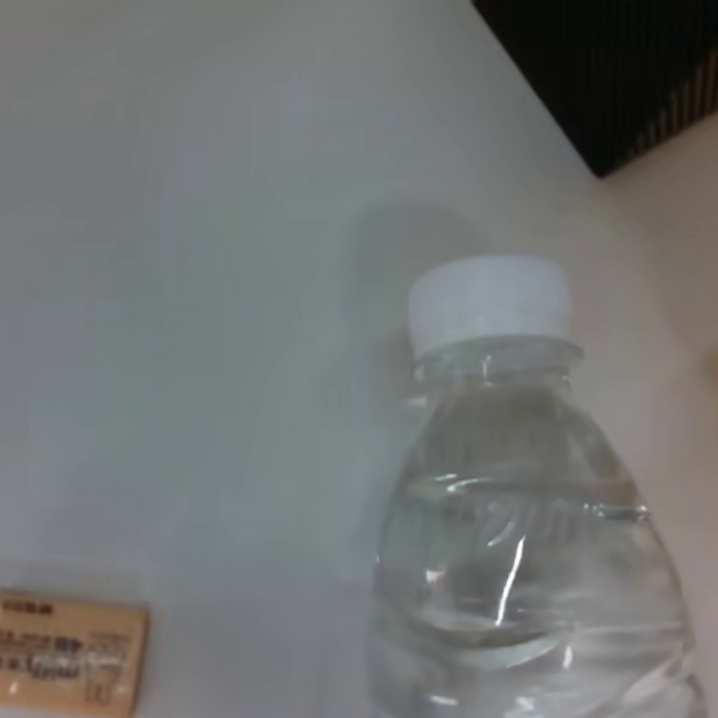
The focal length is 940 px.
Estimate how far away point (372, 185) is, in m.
0.226
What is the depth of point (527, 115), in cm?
23.2
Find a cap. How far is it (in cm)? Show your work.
Location: (479, 296)
Opposite edges: (409, 313), (567, 290)
Size in pixels = sqrt((567 - 409)^2 + (313 - 290)^2) = 160 px
Real size: about 3.2 cm
Distance = focal length * real size / size in pixels = 940 * 3.2 / 160 = 18.8 cm
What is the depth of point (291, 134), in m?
0.227
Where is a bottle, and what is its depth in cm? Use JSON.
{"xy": [530, 620], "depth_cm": 17.5}
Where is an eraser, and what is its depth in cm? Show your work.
Location: (58, 653)
Opposite edges: (53, 709), (68, 601)
Size in pixels = sqrt((68 - 53)^2 + (709 - 601)^2) = 109 px
Real size: about 2.1 cm
Distance = focal length * real size / size in pixels = 940 * 2.1 / 109 = 18.1 cm
